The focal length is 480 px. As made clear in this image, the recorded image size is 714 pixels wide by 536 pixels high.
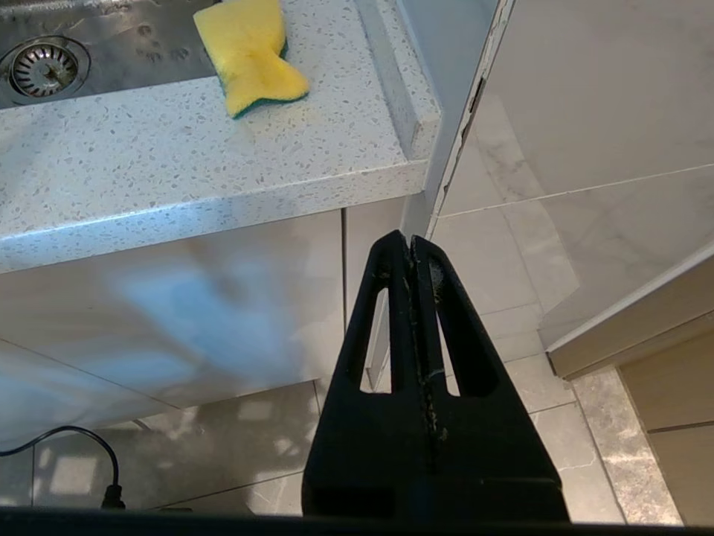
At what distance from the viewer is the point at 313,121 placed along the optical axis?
0.328 m

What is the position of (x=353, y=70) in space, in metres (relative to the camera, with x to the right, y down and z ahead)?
(-0.002, -0.143, 0.347)

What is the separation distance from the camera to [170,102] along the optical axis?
1.096 ft

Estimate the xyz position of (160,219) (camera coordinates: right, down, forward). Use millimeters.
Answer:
(-128, -32, 314)

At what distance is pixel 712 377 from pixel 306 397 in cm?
74.6

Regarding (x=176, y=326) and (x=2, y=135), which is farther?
(x=176, y=326)

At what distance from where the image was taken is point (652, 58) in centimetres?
25.9

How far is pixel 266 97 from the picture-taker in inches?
12.79

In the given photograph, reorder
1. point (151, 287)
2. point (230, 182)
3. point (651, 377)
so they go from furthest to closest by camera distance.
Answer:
point (651, 377) > point (151, 287) > point (230, 182)

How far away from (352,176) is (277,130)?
2.40 inches

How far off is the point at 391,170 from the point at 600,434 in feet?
3.059

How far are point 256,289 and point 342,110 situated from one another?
23.4 cm

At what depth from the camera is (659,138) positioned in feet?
1.108

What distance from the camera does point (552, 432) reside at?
0.997 metres

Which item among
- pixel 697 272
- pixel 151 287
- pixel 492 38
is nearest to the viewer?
pixel 492 38

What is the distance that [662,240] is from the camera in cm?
55.8

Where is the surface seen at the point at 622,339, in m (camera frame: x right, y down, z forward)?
(0.465, 0.126, 0.827)

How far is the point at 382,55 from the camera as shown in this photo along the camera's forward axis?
1.115 ft

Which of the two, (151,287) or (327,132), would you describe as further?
(151,287)

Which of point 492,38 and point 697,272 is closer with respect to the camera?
point 492,38

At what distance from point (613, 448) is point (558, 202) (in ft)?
2.652

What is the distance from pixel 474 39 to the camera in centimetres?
23.3

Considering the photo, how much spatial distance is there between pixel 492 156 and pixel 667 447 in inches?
35.99
